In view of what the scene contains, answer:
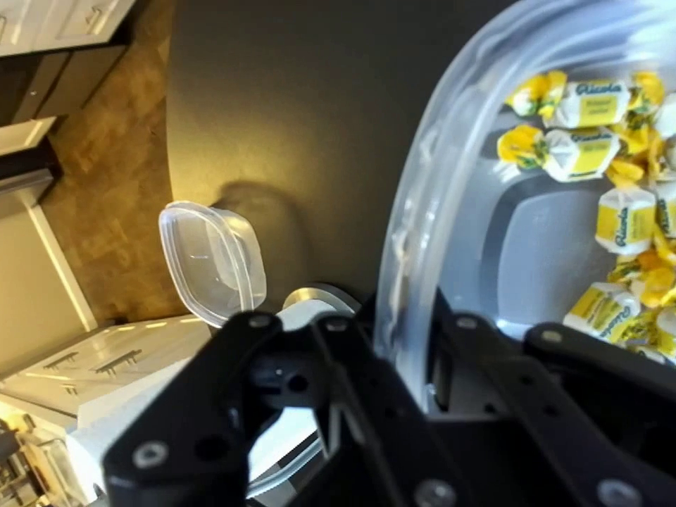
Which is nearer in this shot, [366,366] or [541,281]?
[366,366]

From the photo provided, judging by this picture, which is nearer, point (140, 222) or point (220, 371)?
point (220, 371)

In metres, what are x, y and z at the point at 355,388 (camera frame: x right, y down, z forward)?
(0.003, 0.026, 0.099)

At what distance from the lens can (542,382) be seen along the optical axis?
3.92 inches

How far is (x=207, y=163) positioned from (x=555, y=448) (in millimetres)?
619

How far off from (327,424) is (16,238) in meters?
3.735

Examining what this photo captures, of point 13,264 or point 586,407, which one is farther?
point 13,264

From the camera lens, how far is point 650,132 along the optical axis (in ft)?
0.591

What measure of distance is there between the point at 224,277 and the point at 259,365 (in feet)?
1.775

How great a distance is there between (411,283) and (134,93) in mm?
2188

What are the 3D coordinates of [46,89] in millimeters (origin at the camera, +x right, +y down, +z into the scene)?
(-1178, -664, 2027)

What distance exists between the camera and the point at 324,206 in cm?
54.0

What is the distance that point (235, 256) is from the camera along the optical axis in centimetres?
59.4

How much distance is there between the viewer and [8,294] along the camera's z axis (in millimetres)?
3164

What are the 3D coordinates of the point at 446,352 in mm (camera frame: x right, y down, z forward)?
(26, 24, 125)

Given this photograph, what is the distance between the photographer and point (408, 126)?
0.439m

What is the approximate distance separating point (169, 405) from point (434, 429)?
4.9 cm

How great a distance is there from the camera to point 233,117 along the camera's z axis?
58.0cm

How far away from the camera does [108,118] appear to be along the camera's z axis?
7.456 feet

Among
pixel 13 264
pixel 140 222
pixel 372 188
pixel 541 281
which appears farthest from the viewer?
pixel 13 264

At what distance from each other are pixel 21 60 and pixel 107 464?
209.4 centimetres

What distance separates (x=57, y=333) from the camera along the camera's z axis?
3.331 meters

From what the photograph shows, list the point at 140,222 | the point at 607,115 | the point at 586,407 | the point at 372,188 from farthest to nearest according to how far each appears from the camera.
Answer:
1. the point at 140,222
2. the point at 372,188
3. the point at 607,115
4. the point at 586,407
